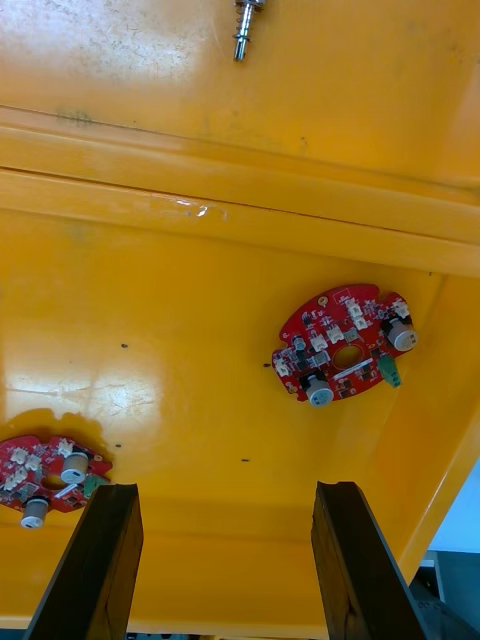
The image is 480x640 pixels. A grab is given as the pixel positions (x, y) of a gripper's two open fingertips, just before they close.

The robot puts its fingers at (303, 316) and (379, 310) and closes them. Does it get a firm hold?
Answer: No

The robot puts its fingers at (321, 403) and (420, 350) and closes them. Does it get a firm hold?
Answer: No

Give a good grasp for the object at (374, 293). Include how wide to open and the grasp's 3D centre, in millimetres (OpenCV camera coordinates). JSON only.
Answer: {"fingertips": [[270, 316], [410, 310]], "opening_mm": 90, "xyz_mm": [70, 2, 247]}

